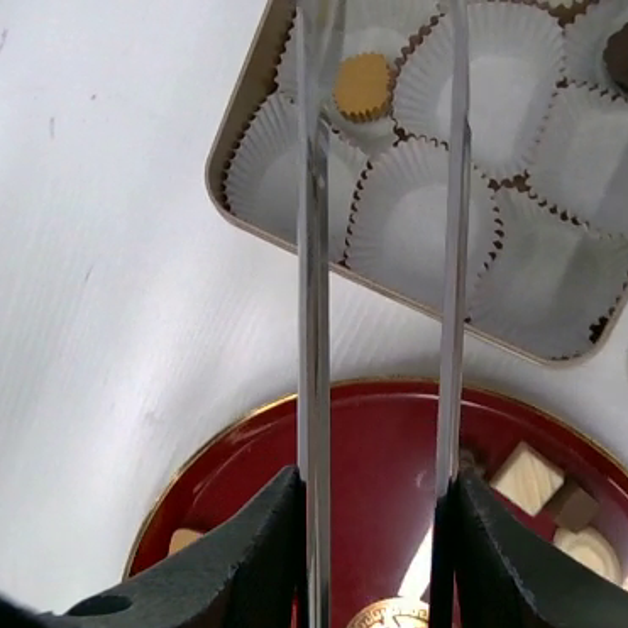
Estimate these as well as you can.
1. So is the tan chocolate seen at (361, 78) left of the fingers, or right of them?
left
2. Camera distance of the tan chocolate seen at (361, 78)? Answer in inches.
12.0 inches
